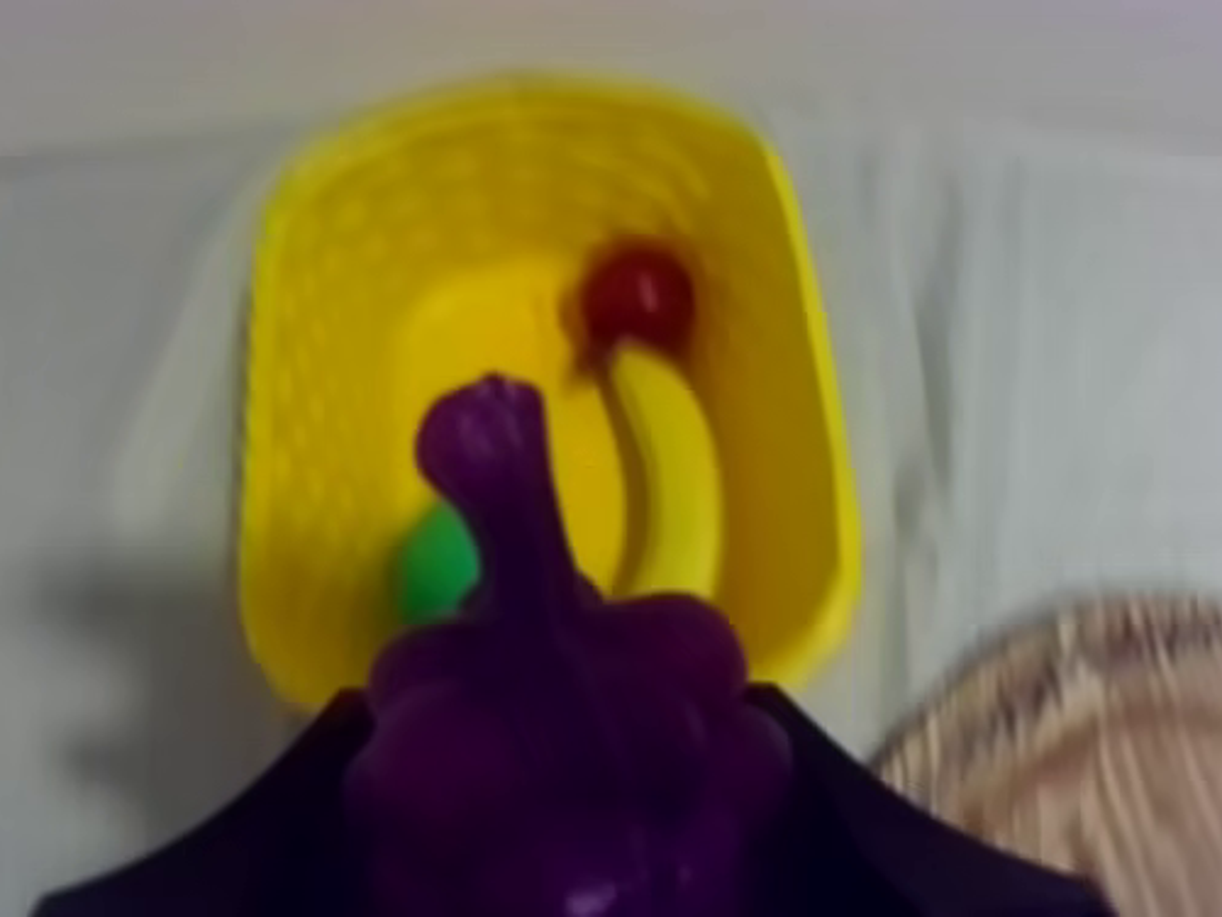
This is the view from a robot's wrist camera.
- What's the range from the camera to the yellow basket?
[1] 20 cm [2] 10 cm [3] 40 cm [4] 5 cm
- [3]
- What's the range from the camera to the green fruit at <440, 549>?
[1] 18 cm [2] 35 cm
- [2]
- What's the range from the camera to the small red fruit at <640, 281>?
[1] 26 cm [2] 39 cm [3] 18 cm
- [2]
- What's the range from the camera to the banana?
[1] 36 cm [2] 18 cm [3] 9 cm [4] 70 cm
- [1]
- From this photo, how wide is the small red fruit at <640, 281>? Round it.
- 5 cm
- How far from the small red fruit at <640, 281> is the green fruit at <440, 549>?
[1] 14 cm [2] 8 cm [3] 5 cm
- [1]
